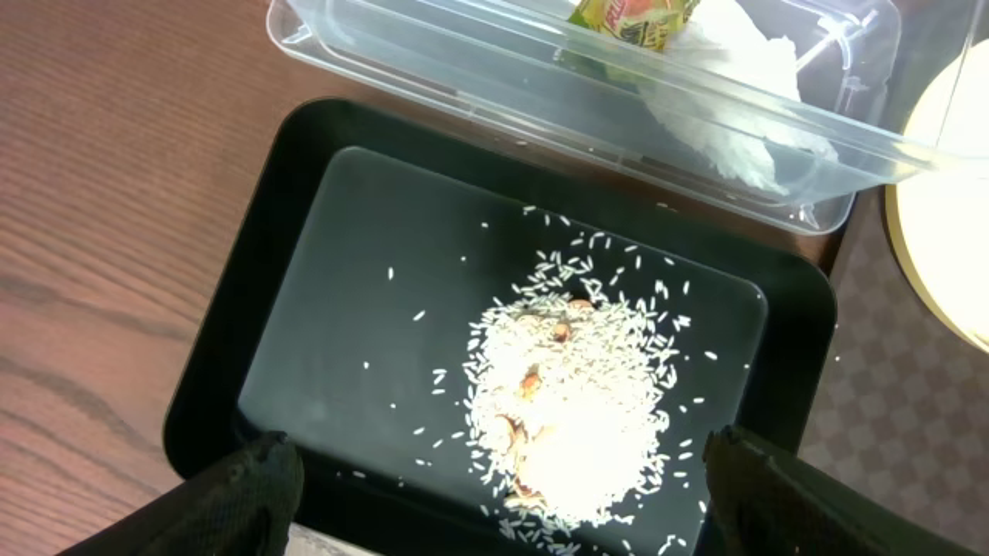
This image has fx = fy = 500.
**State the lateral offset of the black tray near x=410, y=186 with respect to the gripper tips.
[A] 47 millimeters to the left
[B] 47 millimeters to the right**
[A]

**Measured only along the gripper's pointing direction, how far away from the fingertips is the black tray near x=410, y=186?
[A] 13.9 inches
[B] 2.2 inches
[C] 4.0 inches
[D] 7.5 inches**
[D]

